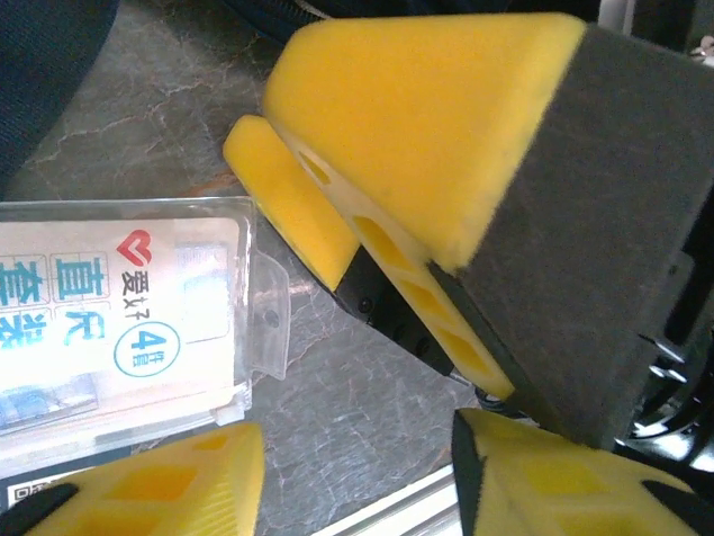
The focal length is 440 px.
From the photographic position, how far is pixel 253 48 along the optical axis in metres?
0.149

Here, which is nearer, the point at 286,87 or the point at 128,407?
the point at 286,87

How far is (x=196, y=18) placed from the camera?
0.450 ft

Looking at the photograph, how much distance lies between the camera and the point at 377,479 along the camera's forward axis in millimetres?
249

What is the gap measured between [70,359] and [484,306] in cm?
14.9

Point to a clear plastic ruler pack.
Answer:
(121, 335)

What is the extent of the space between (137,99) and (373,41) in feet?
0.351

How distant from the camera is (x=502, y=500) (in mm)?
64

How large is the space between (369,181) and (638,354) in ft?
0.147

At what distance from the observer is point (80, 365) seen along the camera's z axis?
0.489ft

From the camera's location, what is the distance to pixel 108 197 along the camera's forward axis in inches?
5.47

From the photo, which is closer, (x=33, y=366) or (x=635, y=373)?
(x=635, y=373)

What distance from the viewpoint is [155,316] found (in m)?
0.158

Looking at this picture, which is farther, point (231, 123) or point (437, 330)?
point (231, 123)

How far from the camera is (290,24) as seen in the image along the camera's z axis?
0.443 ft

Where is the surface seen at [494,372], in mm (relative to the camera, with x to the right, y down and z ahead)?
(21, 16, 67)

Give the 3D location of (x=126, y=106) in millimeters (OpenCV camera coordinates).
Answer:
(-71, -50, 134)

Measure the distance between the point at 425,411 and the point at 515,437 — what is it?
184 millimetres
